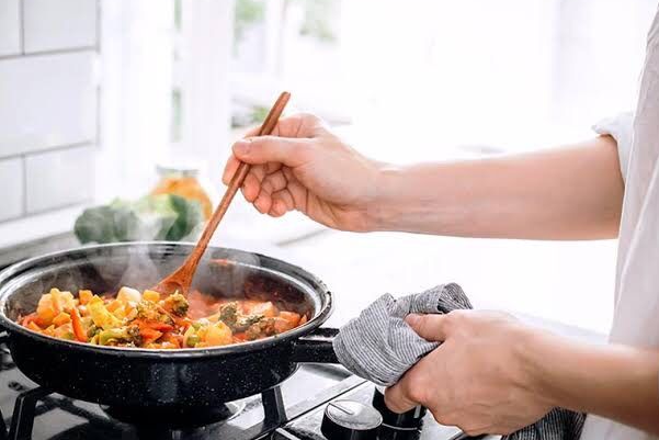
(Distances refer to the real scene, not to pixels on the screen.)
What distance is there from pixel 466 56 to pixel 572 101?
248mm

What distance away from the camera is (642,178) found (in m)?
0.94

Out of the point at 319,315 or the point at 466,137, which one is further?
the point at 466,137

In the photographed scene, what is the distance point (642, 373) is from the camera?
791mm

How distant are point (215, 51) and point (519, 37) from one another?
61 cm

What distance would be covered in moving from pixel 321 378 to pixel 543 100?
1.04 meters

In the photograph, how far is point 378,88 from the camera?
227 centimetres

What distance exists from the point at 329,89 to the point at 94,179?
0.98 meters

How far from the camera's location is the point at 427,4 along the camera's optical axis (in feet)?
7.03

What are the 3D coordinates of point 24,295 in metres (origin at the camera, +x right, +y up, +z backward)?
(-0.33, -0.08, -1.10)

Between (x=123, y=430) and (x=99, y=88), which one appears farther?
(x=99, y=88)

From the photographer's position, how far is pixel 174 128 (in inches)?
93.7

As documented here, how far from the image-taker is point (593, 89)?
1.97 m

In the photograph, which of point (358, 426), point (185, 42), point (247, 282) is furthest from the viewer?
point (185, 42)

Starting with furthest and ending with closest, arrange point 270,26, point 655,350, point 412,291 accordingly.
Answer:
point 270,26 → point 412,291 → point 655,350

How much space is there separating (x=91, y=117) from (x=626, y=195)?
98cm

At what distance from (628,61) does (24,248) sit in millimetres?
1133

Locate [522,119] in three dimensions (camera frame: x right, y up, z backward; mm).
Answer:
(399, 209, -2126)

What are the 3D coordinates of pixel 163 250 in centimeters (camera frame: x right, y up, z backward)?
(-19, -4, -121)

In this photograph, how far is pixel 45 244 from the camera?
153 cm

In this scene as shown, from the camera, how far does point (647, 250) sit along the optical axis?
872mm

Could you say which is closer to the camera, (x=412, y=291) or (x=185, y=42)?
(x=412, y=291)

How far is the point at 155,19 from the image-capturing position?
1810 millimetres
